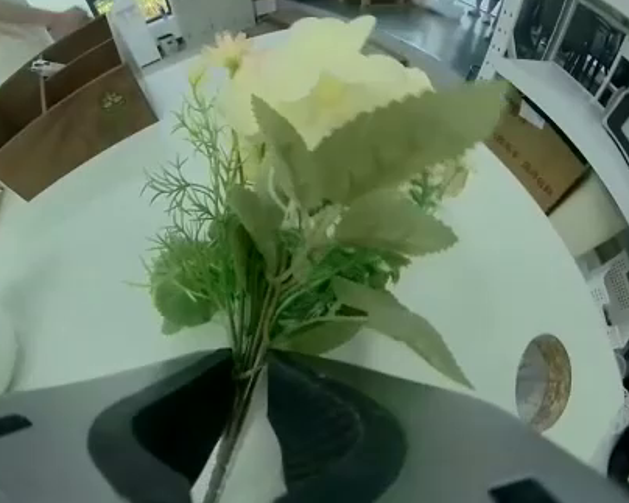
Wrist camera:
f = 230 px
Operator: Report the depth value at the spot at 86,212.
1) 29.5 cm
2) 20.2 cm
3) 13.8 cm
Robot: 3) 13.8 cm
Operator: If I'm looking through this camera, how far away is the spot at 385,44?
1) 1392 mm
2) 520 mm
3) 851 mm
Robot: 1) 1392 mm
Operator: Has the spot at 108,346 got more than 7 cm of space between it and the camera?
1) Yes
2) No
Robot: 1) Yes
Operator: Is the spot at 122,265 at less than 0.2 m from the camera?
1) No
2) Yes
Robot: 2) Yes
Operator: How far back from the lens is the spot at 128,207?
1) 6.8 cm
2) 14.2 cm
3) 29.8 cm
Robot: 2) 14.2 cm
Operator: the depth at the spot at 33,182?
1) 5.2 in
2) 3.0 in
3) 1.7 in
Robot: 1) 5.2 in
